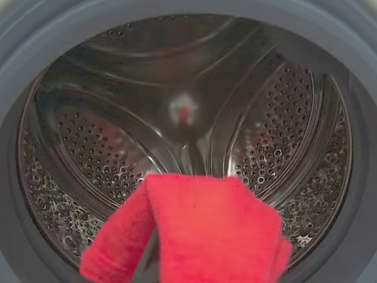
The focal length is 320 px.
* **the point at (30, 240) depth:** 27 centimeters
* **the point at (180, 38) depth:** 50 centimeters
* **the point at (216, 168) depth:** 60 centimeters
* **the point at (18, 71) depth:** 19 centimeters
